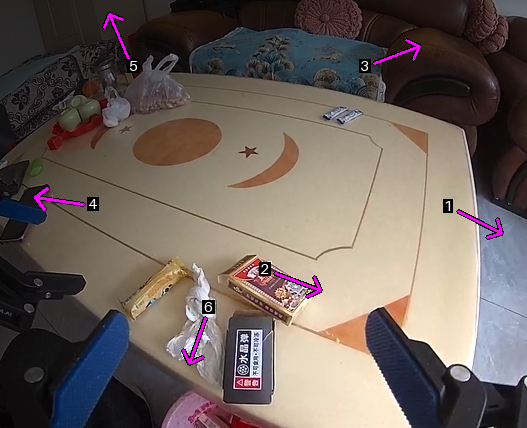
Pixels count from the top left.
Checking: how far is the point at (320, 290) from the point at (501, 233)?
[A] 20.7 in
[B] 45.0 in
B
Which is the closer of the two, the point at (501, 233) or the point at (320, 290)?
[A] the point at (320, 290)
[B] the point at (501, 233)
A
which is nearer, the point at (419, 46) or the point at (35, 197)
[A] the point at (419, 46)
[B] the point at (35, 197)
B
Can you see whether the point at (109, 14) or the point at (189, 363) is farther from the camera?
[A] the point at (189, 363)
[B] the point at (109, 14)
B
